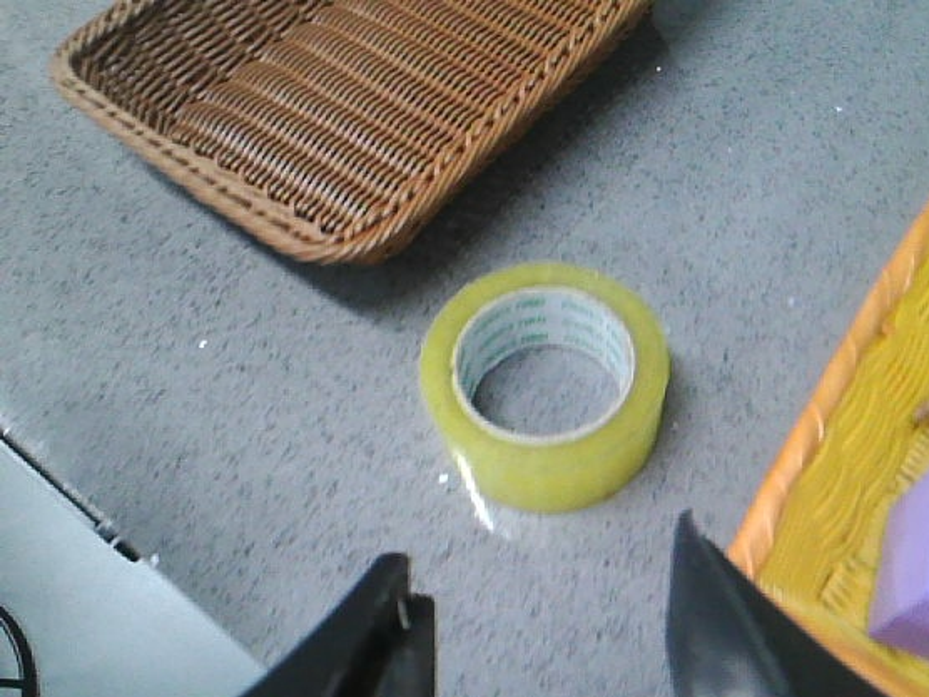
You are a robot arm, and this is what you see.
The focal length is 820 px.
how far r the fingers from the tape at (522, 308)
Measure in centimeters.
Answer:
About 28.6 cm.
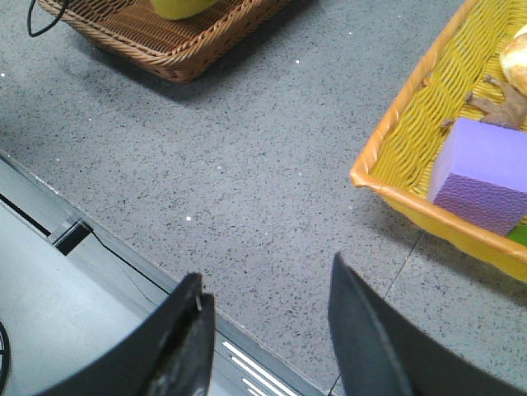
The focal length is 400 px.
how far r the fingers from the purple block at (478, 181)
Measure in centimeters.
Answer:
About 22.3 cm.
